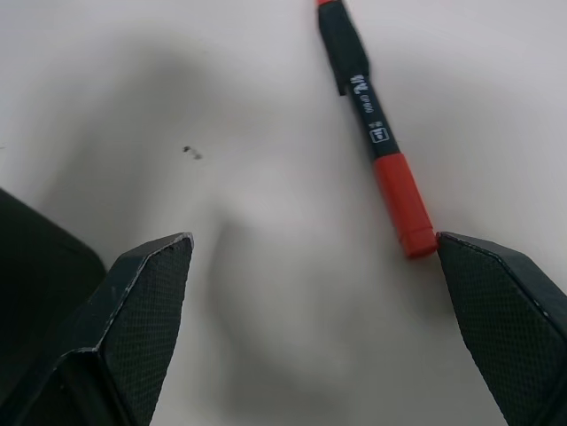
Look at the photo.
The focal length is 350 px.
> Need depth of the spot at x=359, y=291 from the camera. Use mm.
99mm
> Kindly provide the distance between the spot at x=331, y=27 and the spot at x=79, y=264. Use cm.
12.8cm
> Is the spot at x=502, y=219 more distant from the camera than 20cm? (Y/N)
N
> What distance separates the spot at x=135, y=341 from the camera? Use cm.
6.4cm
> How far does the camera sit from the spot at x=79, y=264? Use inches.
4.7in
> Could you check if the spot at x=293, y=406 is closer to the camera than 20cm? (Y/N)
Y
